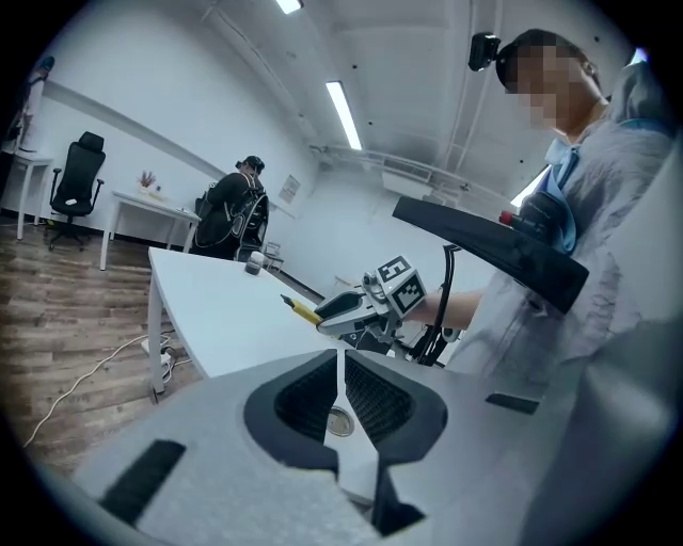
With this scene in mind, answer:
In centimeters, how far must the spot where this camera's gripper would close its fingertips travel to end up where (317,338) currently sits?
40.3

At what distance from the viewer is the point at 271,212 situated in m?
3.296

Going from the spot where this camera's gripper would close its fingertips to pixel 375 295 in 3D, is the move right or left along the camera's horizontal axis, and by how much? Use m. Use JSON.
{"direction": "right", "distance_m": 0.051}

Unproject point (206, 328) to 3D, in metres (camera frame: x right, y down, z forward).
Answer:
(-0.284, 0.119, 0.276)

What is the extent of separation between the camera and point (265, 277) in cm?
78.5

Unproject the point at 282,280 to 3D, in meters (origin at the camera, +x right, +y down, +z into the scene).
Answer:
(-1.298, 0.178, 3.498)

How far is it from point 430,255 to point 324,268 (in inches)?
89.25

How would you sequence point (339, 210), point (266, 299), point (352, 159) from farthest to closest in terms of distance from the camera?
point (339, 210), point (352, 159), point (266, 299)

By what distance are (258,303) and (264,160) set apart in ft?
10.451

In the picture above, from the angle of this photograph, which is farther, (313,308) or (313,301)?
(313,301)

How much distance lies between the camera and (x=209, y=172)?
1.851 metres

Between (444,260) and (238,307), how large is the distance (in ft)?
11.181

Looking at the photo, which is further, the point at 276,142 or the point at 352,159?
the point at 352,159

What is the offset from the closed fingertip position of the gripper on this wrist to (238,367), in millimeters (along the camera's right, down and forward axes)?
(-192, 118, 130)

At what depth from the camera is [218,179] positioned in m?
2.034

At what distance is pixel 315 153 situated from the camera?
3.332m

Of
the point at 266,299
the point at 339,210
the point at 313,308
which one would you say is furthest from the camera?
the point at 339,210

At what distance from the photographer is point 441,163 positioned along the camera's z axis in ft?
7.446

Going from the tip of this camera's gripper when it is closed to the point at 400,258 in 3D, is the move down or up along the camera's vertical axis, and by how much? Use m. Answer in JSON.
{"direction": "up", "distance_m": 0.079}

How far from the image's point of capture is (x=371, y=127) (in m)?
2.292

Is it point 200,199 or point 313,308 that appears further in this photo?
point 200,199

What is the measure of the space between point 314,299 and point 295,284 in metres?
0.666

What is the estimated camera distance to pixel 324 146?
2777 mm

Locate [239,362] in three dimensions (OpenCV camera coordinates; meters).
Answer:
(-0.189, 0.168, 0.253)

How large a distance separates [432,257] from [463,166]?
1.827m

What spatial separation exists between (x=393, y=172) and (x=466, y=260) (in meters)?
2.212

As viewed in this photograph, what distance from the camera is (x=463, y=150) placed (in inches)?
69.51
